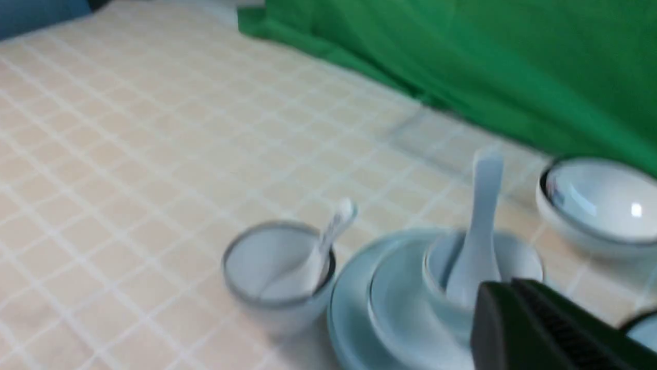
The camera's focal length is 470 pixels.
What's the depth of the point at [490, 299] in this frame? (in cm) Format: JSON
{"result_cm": 10}
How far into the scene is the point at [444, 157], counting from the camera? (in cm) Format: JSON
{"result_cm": 52}
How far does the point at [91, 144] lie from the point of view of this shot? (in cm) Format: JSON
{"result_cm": 54}
